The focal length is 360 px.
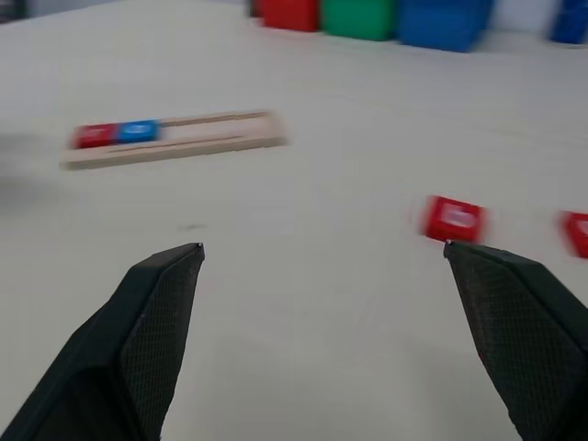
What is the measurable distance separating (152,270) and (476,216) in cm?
18.4

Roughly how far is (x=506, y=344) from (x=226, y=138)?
247 mm

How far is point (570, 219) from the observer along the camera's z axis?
20.3 cm

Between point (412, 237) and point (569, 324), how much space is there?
0.148 meters

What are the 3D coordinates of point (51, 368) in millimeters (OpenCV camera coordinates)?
(-38, 24, 57)

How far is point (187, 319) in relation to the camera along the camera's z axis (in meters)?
0.090

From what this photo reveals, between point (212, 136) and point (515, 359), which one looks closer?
point (515, 359)

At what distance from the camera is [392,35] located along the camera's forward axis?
528 millimetres

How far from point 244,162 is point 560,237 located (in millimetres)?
205

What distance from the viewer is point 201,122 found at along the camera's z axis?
12.36 inches

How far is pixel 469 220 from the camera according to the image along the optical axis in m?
0.200

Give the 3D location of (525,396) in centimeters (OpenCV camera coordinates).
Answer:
(4.5, 3.4, 6.9)

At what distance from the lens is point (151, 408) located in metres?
0.067

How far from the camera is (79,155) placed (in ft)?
0.894

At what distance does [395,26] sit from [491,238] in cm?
42.4

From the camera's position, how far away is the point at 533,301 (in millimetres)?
67

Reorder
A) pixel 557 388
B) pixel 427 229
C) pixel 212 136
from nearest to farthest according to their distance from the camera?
pixel 557 388, pixel 427 229, pixel 212 136

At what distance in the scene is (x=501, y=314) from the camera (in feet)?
0.252

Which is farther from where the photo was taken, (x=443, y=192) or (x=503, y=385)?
(x=443, y=192)

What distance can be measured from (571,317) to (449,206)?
0.155 meters

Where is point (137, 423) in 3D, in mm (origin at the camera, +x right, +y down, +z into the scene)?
(-27, 36, 63)

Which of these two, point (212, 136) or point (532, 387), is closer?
point (532, 387)

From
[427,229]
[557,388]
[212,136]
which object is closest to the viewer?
[557,388]
